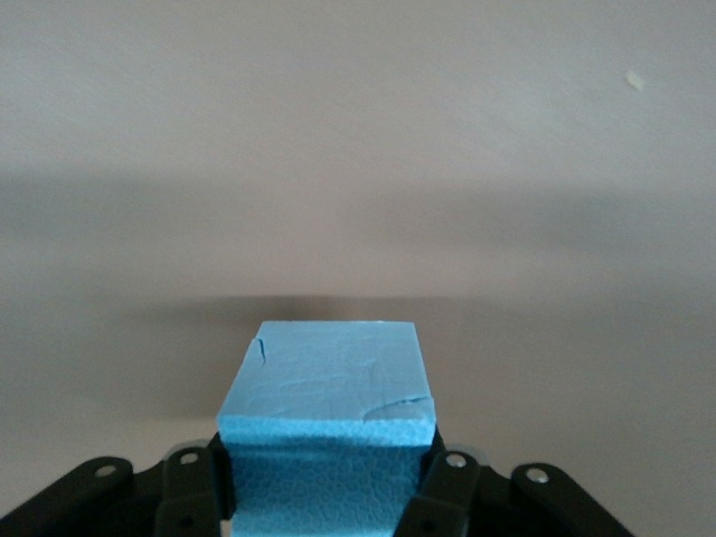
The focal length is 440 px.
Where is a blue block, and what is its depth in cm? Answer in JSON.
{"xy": [327, 418], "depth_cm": 12.1}
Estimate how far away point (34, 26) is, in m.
0.188
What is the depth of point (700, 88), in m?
0.212
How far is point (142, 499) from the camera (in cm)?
10.6
